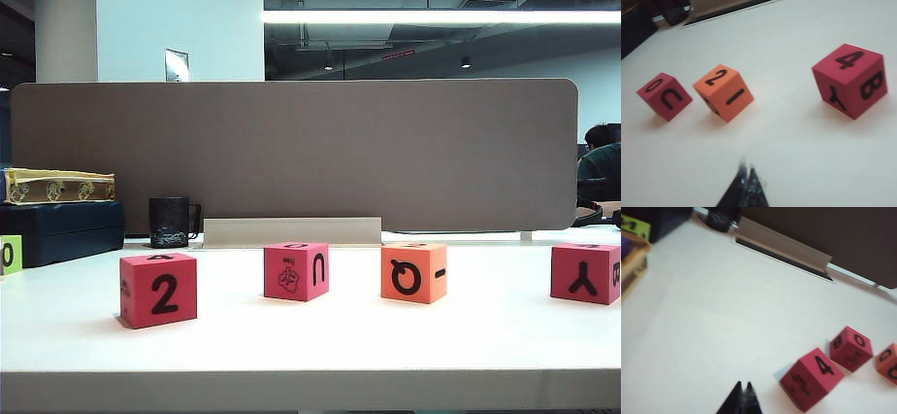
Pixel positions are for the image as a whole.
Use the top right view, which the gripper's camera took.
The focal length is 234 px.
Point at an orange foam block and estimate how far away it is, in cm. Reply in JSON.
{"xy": [724, 92], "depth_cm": 29.9}
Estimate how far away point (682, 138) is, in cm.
32.8
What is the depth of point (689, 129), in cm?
33.4
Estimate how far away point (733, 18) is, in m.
0.636
